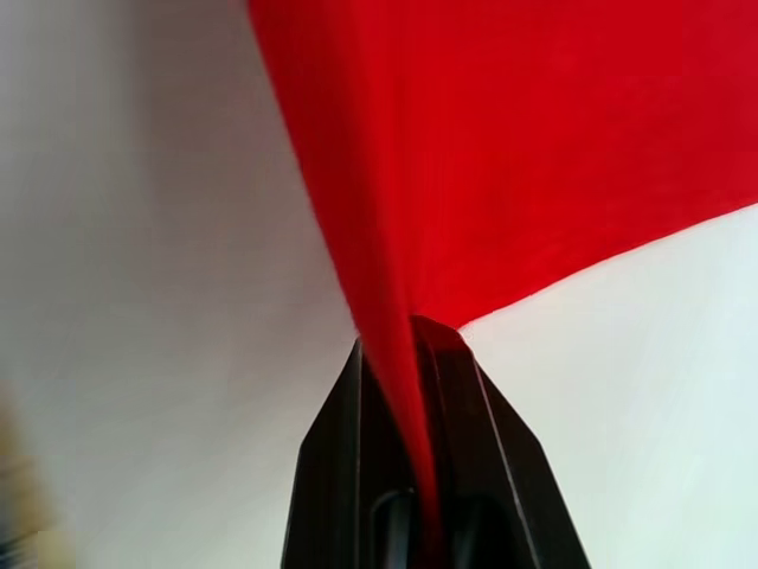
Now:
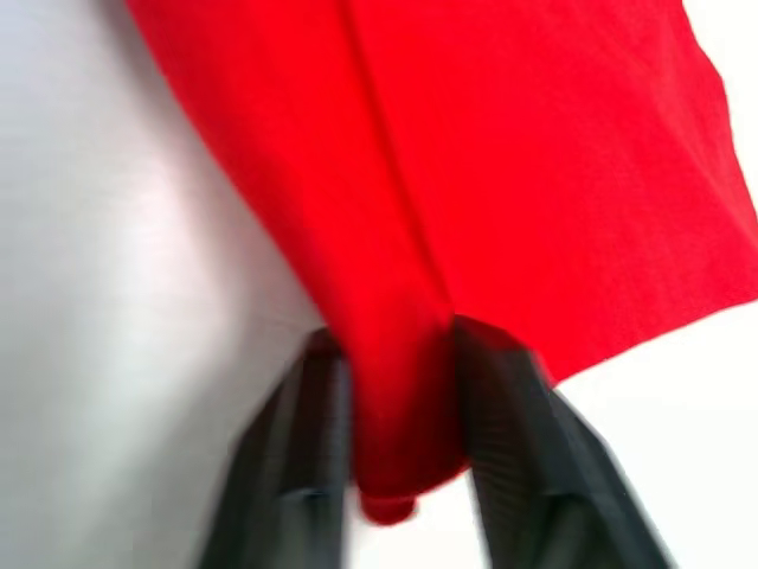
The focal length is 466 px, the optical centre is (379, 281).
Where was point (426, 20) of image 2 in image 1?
out of view
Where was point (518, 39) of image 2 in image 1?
out of view
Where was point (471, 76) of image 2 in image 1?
out of view
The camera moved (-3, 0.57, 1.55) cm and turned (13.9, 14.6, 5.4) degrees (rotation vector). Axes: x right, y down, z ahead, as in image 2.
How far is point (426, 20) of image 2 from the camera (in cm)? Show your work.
Match in image 1: out of view, so can't triangulate
Depth by eye: about 11.3 cm
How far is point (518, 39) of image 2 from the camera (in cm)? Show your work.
Match in image 1: out of view, so can't triangulate
Depth by eye: about 12.9 cm
